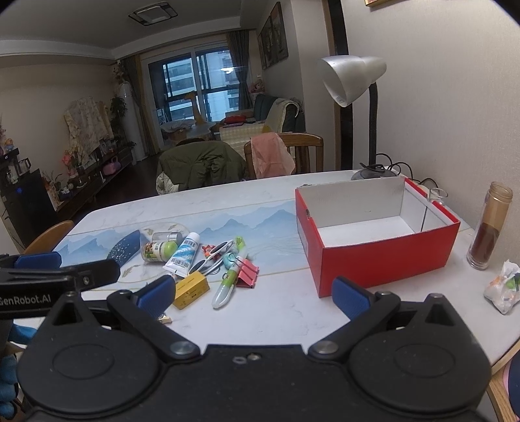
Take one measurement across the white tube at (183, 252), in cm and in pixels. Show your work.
Real size: about 4.2 cm
Edge pixels: (177, 248), (193, 260)
Size in the image = sqrt((193 - 177)^2 + (260 - 248)^2) = 20 px
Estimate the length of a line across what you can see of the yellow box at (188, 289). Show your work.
Real size: about 4.4 cm
Edge pixels: (181, 279), (195, 300)
Size in the image = sqrt((195 - 181)^2 + (300 - 279)^2) = 25 px
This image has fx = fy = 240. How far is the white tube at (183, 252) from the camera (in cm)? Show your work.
Distance from the camera = focal length * real size / size in the image = 240 * 4.2 / 20 = 50.4 cm
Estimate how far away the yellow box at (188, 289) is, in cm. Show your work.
Distance from the camera = focal length * real size / size in the image = 240 * 4.4 / 25 = 42.2 cm
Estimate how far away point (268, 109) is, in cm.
300.3
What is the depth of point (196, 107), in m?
4.379
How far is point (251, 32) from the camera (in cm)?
364.6
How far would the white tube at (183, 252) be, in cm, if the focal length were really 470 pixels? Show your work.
Distance from the camera = focal length * real size / size in the image = 470 * 4.2 / 20 = 98.7 cm
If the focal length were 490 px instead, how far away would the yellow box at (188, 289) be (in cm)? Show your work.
Distance from the camera = focal length * real size / size in the image = 490 * 4.4 / 25 = 86.2 cm
